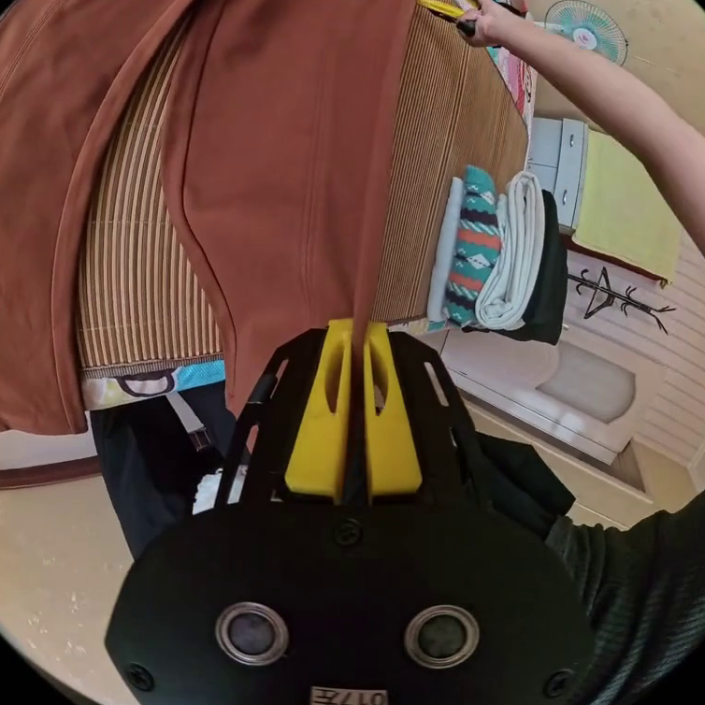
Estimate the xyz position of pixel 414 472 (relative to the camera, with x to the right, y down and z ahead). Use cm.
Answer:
(1.6, 3.3, 6.6)

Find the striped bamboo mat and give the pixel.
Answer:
(431, 179)

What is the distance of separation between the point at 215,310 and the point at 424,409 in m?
0.236

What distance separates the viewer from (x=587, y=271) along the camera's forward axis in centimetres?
139.6

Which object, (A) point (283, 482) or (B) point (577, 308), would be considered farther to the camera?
(B) point (577, 308)

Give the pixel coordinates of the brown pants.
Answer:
(280,122)

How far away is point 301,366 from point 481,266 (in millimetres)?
474

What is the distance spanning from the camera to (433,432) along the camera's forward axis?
0.249ft

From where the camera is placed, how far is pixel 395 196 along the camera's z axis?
1.258 feet

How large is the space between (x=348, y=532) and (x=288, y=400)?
4.6 centimetres

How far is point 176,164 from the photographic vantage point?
0.511 ft

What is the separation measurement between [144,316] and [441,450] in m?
0.268

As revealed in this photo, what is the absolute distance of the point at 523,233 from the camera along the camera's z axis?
0.400 metres

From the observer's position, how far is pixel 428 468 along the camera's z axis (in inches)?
2.63

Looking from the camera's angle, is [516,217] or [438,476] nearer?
[438,476]

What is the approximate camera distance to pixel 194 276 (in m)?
0.225

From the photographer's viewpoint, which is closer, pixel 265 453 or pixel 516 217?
pixel 265 453

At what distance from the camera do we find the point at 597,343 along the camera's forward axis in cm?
152.8

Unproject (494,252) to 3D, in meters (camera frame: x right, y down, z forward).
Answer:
(0.271, -0.186, 0.434)
